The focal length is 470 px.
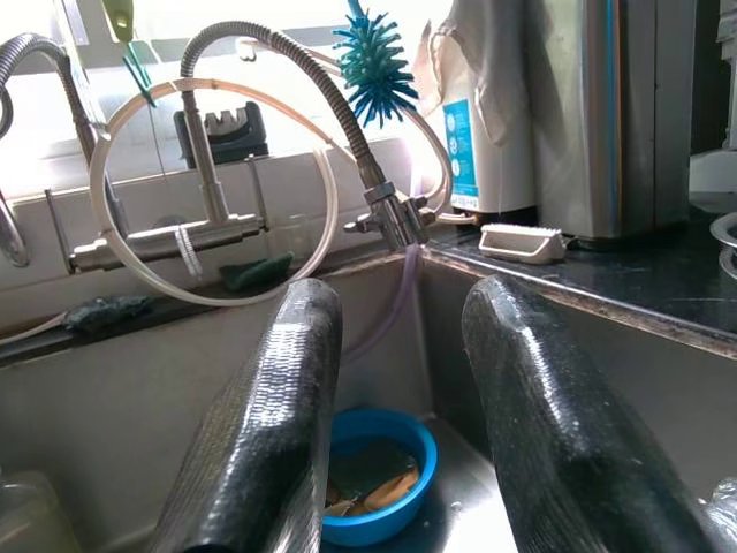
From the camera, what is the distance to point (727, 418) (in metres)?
0.23

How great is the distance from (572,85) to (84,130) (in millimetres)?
421

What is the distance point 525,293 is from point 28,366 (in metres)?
0.47

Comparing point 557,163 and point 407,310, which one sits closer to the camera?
point 557,163

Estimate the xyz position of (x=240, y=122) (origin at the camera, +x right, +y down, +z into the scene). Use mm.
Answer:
(-143, -165, 496)

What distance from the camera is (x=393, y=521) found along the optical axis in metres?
0.39

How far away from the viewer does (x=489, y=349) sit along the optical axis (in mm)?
85

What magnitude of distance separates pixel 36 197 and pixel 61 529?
0.982ft

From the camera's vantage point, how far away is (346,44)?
14.05 inches

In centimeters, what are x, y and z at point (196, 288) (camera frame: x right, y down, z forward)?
(-17.7, 1.4, 46.2)

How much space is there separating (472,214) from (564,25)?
20.1 centimetres

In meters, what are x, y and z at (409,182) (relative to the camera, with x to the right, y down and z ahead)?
(0.045, -0.110, 0.545)

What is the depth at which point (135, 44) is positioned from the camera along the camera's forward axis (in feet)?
1.30

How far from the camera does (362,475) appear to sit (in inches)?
18.41

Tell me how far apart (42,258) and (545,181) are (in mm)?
488

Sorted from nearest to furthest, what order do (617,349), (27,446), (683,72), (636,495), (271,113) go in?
1. (636,495)
2. (617,349)
3. (683,72)
4. (27,446)
5. (271,113)

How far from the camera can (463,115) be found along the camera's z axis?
0.47 metres

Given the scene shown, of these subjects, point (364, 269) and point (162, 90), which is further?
point (364, 269)

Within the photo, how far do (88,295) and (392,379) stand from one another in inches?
13.17

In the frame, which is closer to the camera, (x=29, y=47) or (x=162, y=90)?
(x=29, y=47)

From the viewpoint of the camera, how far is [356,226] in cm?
34.9

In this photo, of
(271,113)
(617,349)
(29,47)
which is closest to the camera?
(617,349)

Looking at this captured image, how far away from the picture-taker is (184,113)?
0.44 metres
